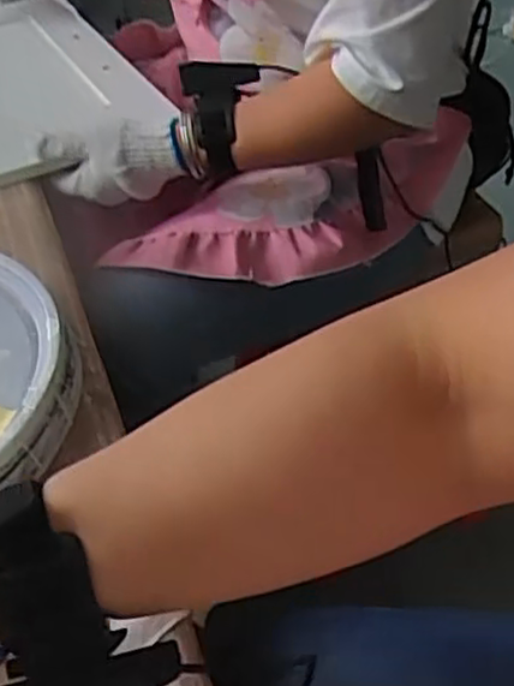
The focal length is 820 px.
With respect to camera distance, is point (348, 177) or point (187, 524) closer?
point (187, 524)

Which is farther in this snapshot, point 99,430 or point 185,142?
point 185,142

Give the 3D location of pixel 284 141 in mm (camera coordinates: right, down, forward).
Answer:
(23, -173, 738)

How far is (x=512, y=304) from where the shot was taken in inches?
10.64

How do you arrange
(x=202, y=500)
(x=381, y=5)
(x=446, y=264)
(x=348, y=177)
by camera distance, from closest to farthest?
(x=202, y=500), (x=381, y=5), (x=348, y=177), (x=446, y=264)

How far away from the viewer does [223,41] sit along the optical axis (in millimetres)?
832

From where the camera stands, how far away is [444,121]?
2.835 feet

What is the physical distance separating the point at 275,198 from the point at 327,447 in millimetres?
556

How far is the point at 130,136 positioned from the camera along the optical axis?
2.402 feet

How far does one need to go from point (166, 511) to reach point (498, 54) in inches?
98.06

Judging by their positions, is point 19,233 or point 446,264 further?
point 446,264

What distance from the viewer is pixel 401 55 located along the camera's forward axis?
2.229 feet

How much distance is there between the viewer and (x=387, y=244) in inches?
32.31

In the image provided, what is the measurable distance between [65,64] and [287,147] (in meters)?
0.312

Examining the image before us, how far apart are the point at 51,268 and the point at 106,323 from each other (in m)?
0.079

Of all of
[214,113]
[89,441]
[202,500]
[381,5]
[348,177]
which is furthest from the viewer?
[348,177]

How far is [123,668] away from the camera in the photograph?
0.296 meters

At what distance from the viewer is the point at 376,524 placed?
30.1cm

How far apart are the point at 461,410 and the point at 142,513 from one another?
0.384 ft

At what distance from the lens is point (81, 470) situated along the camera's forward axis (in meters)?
0.297

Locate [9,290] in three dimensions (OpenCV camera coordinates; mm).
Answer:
(-177, -37, 593)

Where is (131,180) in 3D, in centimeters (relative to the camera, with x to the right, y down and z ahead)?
(-11.2, -14.3, 75.1)
